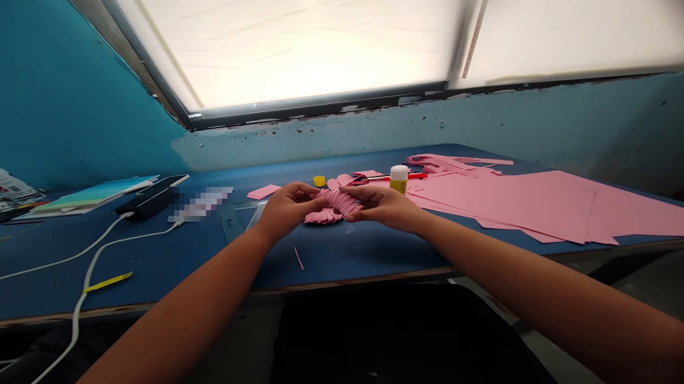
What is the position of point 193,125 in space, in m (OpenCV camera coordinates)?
(-0.560, -0.331, 0.636)

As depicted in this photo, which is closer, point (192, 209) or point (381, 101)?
point (192, 209)

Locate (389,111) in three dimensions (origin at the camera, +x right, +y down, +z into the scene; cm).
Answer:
(17.9, -40.9, 68.7)

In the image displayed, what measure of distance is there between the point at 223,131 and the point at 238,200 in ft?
1.432

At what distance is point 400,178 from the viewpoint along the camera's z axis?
31.5cm

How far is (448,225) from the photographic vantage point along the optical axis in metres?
0.221

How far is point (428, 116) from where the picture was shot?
2.364ft

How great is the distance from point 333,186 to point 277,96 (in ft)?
1.554

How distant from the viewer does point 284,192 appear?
251 mm

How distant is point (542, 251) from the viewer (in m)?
0.252

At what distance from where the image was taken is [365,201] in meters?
0.280

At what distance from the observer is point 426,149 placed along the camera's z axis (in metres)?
0.836

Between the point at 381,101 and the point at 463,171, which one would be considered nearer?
the point at 463,171

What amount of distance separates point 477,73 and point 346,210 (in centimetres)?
81.3

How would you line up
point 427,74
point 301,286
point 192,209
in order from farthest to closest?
1. point 427,74
2. point 192,209
3. point 301,286

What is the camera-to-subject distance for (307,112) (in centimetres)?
65.0

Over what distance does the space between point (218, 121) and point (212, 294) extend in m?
0.739

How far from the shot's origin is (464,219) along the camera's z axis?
316 millimetres

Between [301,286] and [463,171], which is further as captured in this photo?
[463,171]

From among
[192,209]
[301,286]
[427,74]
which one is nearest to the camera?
[301,286]

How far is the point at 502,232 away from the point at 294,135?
70.9cm

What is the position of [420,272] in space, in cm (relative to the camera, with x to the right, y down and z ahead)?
(10.0, 13.7, 24.4)

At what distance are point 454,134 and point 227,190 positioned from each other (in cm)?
91.8
